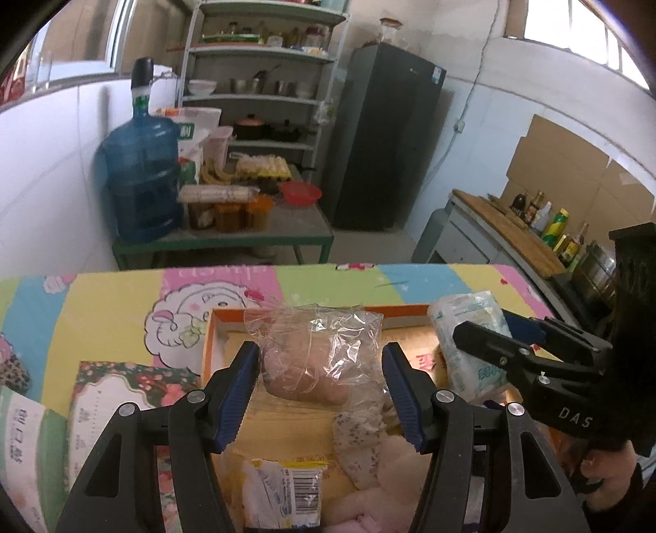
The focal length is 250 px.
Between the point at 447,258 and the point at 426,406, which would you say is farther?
the point at 447,258

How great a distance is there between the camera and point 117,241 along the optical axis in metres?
0.660

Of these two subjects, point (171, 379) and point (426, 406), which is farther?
point (171, 379)

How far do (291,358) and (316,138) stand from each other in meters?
1.820

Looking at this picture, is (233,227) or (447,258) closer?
(233,227)

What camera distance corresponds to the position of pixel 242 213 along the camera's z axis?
2.597 ft

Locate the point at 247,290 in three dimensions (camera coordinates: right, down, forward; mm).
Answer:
(-74, 11, 241)

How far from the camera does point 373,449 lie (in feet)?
0.406

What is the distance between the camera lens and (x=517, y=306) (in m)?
0.321

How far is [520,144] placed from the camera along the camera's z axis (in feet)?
3.282

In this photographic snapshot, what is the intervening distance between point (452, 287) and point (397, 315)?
0.145m

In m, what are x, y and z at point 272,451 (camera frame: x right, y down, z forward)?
(-0.033, 0.112, 0.135)

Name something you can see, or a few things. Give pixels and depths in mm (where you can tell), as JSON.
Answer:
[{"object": "flat box", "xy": [211, 349], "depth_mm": 161}, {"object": "floral card", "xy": [119, 394], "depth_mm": 88}, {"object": "clear bag", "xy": [316, 349]}]

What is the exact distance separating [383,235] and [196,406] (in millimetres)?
2173

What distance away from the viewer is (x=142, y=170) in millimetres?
566

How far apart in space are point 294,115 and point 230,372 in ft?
6.936

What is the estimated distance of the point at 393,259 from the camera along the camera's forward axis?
6.161ft

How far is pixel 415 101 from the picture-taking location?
4.484 feet
